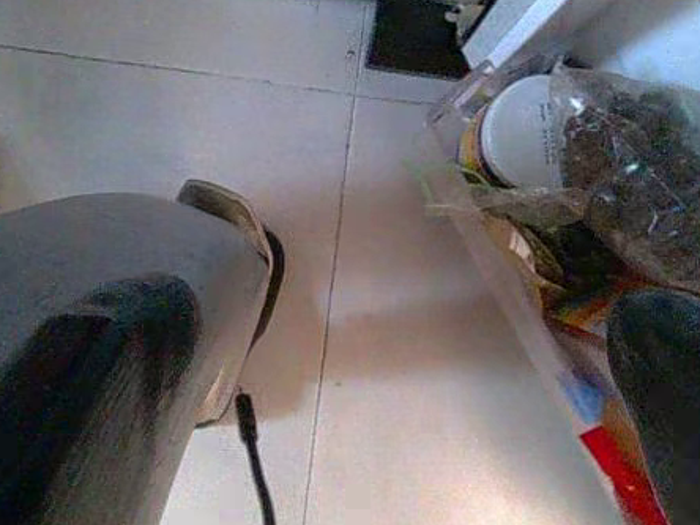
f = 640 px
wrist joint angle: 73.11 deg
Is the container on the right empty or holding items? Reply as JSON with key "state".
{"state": "holding items"}
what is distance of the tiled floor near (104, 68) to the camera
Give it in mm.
about 584 mm
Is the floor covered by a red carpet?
No, the floor is bare, pale tile.
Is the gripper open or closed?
It looks open.
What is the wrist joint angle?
73.11 deg
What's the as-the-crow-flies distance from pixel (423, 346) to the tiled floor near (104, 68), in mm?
about 394 mm
